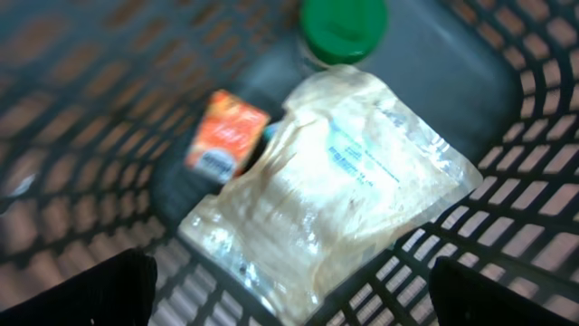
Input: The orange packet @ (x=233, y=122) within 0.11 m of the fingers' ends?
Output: no
